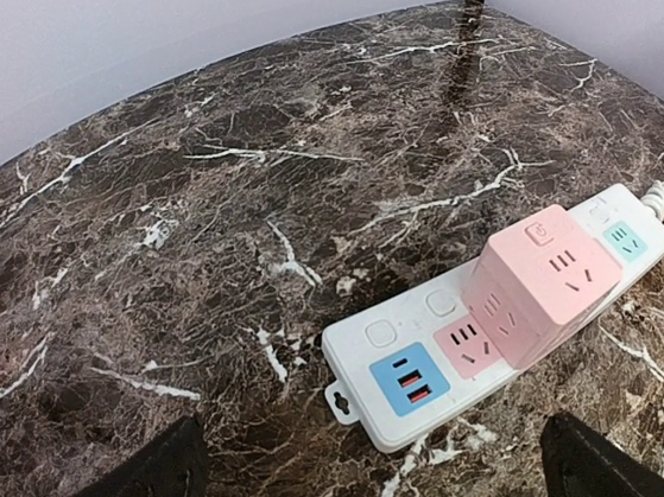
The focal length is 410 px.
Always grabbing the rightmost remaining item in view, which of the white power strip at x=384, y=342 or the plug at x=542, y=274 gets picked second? the white power strip
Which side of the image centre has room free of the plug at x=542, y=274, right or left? left
